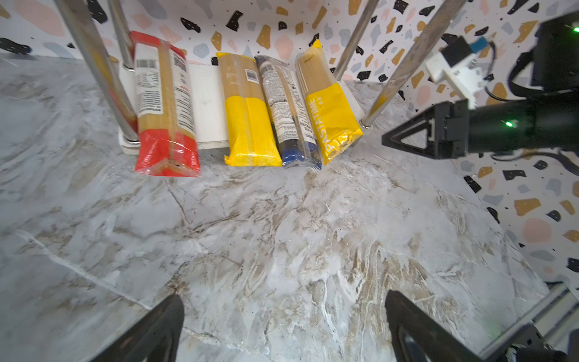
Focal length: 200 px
How much distance separates the camera from the shelf at <207, 100>? [cm] Reply in plain English.
Roughly 38.0 cm.
Find the depth of the yellow-ended pack at <251, 125>. [cm] Reply in plain English.
About 33.7 cm from the camera.
Is the gap between the camera and point <379, 201> smaller than 30 cm? True or false?
False
How far away from the viewer does point <462, 281> sit? [cm] Reply in plain English.
The camera is 42.3 cm from point <462, 281>.
quick q: point <166, 167> farther from cam than point <401, 71>? True or false?
False
